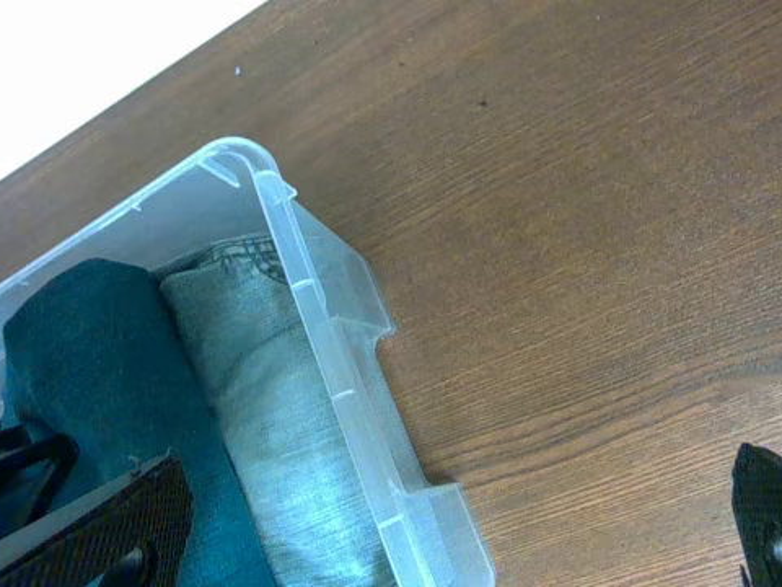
lateral delta fingertips to the light jeans seen at (256, 432)
(A) left: 99 mm
(B) right: 99 mm
(A)
How far off is the light jeans seen at (256, 432) from whoever took this picture?
(A) 70 mm
(B) 111 mm
(C) 177 mm
(D) 283 mm
(D)
